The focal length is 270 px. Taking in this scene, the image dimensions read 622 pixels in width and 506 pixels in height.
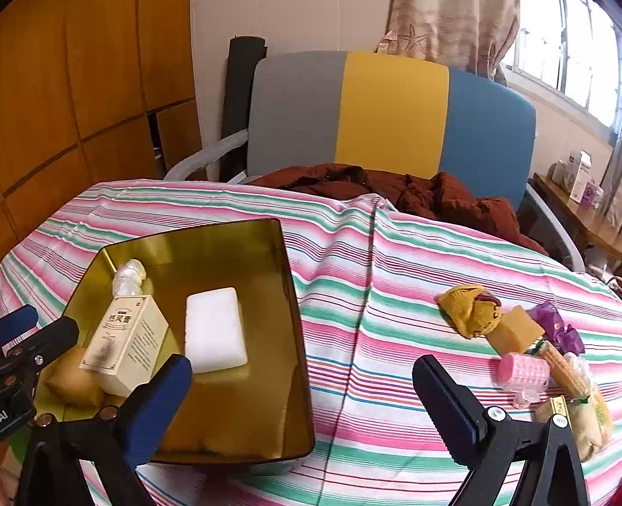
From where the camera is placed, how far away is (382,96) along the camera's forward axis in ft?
2.640

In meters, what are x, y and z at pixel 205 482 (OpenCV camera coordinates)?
(-0.084, 0.182, 0.141)

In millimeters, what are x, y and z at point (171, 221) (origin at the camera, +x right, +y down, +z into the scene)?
(-260, -65, 448)

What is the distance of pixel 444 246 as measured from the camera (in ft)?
1.308

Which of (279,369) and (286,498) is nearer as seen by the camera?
(286,498)

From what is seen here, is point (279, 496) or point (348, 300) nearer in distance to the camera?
point (279, 496)

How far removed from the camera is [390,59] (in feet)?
2.444

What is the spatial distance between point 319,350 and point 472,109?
3.149 ft

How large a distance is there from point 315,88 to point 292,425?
3.364 ft

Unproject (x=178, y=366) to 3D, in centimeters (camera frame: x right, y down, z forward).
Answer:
(-5.4, 4.5, 9.2)

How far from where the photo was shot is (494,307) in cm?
23.7

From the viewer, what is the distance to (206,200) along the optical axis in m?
0.502

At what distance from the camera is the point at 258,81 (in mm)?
923

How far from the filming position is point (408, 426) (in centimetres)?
18.8

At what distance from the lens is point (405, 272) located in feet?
1.132

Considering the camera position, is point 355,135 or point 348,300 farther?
point 355,135

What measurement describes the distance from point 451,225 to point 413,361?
310 mm

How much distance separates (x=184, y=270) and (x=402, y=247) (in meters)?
0.319

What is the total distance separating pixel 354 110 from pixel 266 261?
762 millimetres

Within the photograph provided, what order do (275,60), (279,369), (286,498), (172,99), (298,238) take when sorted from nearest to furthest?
(286,498), (279,369), (298,238), (275,60), (172,99)

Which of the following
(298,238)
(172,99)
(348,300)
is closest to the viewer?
(348,300)

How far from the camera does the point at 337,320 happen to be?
0.900 ft

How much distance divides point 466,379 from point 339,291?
7.03 inches
